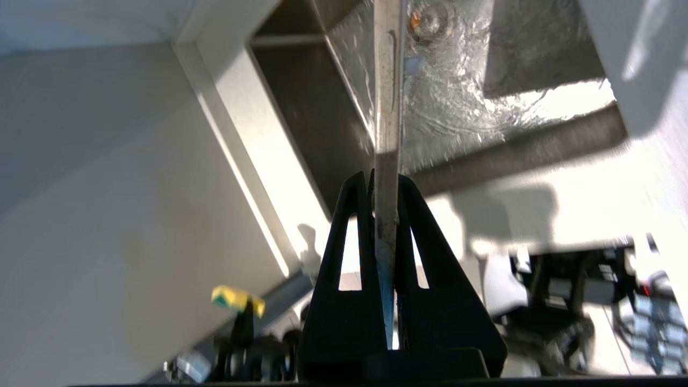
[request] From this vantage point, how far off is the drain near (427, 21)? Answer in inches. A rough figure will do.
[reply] About 25 inches from the camera.
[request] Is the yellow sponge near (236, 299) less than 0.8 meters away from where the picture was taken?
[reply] Yep.
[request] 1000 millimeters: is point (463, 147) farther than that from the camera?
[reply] Nope.
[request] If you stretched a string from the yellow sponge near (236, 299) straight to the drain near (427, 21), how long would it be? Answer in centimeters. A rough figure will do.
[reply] Approximately 62 centimeters.
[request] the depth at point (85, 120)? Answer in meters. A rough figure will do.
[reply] It's 0.64 meters away.
